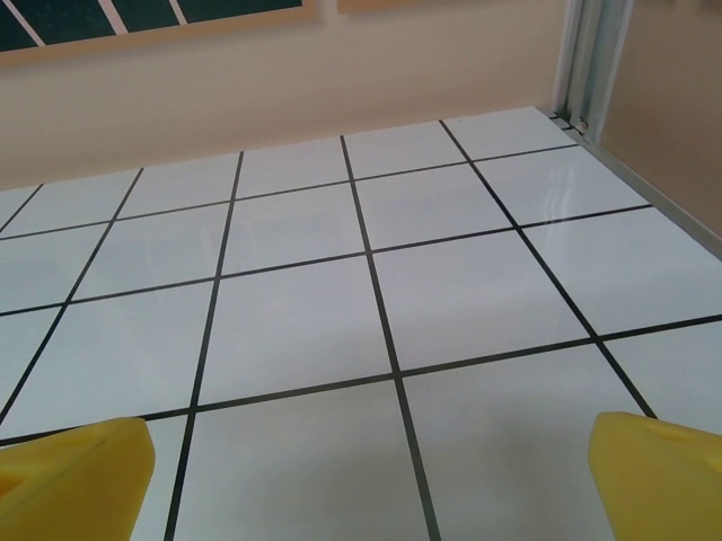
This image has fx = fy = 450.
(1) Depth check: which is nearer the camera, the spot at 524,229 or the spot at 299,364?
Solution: the spot at 299,364
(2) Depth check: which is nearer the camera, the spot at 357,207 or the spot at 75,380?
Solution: the spot at 75,380
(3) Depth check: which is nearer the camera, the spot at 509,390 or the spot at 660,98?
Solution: the spot at 509,390
